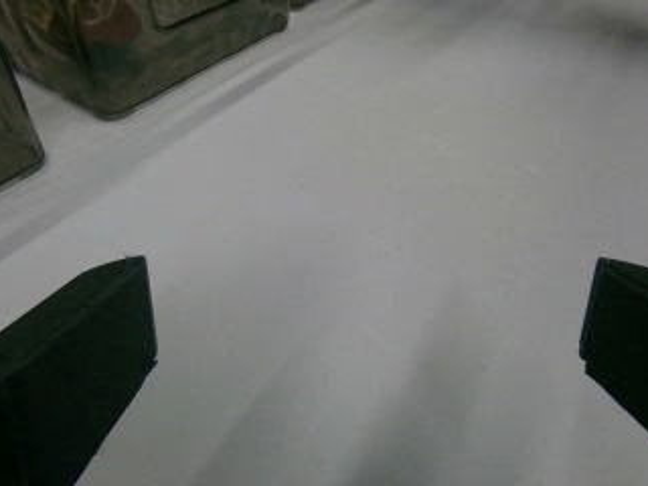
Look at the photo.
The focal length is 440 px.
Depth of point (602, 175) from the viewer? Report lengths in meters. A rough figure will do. 0.23 m
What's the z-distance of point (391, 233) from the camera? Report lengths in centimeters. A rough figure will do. 18 cm
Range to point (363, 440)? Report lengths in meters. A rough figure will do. 0.13 m
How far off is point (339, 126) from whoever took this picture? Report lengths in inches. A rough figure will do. 9 in
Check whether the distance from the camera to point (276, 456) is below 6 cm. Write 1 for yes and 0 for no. 0
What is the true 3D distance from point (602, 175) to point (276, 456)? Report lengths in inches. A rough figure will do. 9 in
